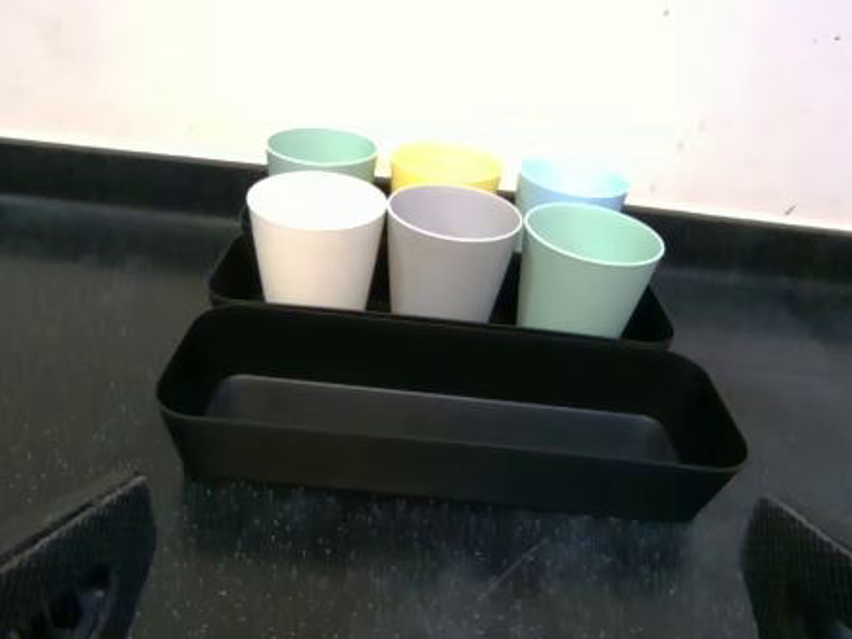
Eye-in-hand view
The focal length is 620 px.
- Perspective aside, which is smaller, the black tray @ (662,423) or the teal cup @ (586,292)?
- the teal cup
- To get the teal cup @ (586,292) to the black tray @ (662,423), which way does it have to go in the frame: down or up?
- down
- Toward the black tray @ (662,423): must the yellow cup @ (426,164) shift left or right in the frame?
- right
